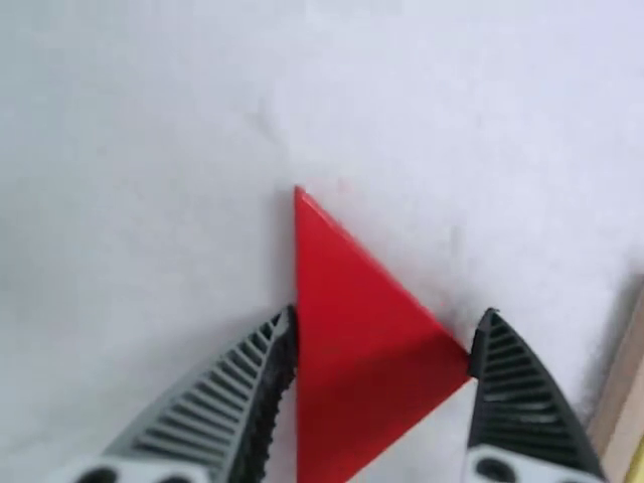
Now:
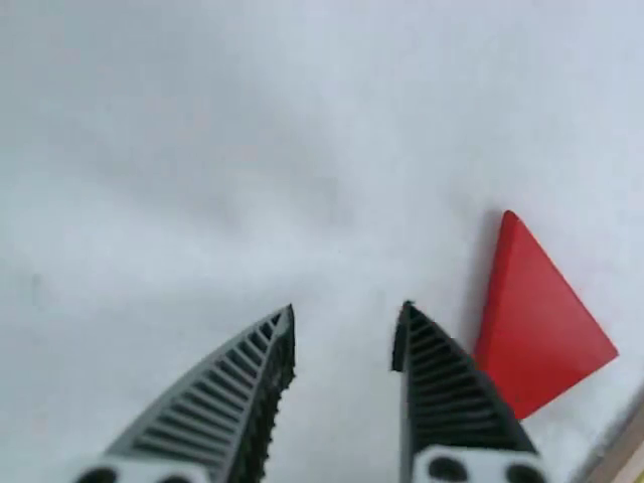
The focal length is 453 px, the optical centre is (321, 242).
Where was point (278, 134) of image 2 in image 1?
out of view
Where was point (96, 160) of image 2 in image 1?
out of view
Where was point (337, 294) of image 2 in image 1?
[147, 290]
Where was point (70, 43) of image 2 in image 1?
out of view
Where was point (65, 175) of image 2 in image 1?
out of view
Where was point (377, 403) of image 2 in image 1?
hidden
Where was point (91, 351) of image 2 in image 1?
out of view
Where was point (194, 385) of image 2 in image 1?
on the gripper
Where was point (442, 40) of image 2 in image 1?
out of view
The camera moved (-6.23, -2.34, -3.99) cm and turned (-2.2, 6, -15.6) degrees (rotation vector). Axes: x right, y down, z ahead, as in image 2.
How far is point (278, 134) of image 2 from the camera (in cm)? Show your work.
Same point in image 1: out of view, so can't triangulate
Depth ~ 13.3 cm
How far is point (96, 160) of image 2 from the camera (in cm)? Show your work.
Same point in image 1: out of view, so can't triangulate
Depth ~ 13.5 cm
